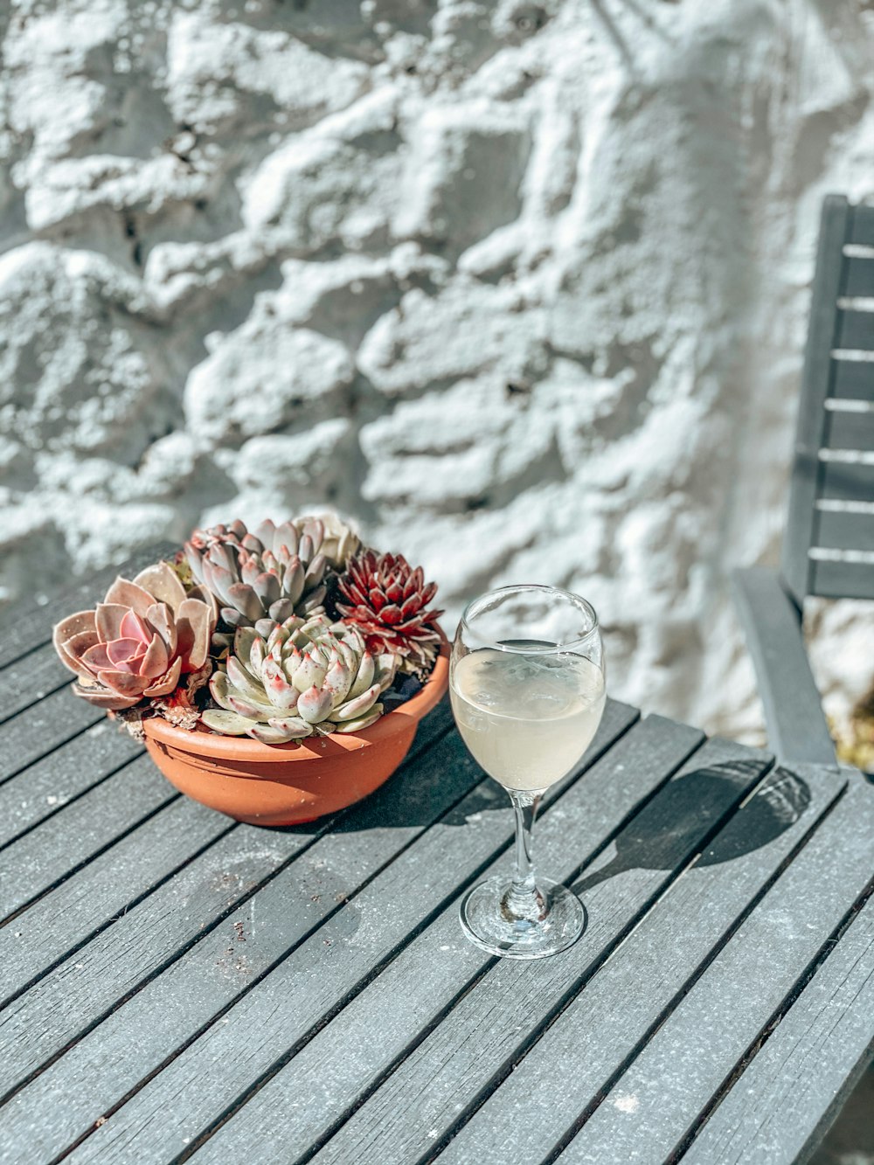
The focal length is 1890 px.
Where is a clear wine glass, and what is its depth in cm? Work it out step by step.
Pixel: (527, 742)
Edges: (520, 955), (530, 585)
Span in pixels = √((530 - 520)² + (955 - 585)²) = 370 px
Physical span ≈ 17.9 cm
Depth = focal length · physical span / span in pixels = 1890 · 17.9 / 370 = 91.4 cm
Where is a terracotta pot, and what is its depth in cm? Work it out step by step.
Pixel: (293, 763)
Edges: (171, 782), (412, 740)
Span in pixels = √((412 - 171)² + (782 - 740)²) = 245 px
Physical span ≈ 12.4 cm
Depth = focal length · physical span / span in pixels = 1890 · 12.4 / 245 = 95.7 cm
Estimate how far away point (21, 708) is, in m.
1.10
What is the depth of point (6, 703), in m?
1.10
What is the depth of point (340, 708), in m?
0.93
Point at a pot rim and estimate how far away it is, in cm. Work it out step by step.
Pixel: (294, 748)
Edges: (149, 738), (443, 695)
Span in pixels = √((443 - 149)² + (738 - 695)²) = 297 px
Physical span ≈ 14.8 cm
Depth = focal length · physical span / span in pixels = 1890 · 14.8 / 297 = 94.2 cm
